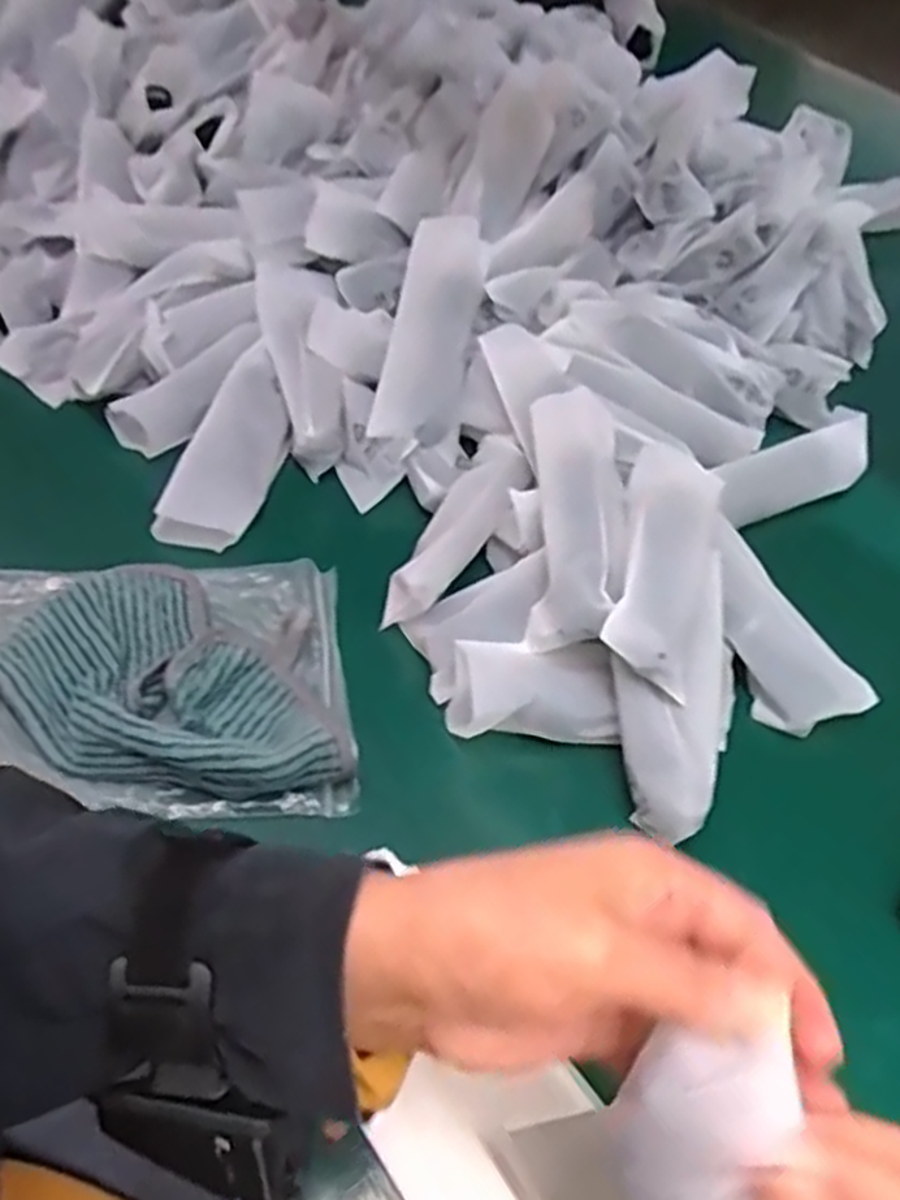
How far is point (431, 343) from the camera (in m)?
0.57
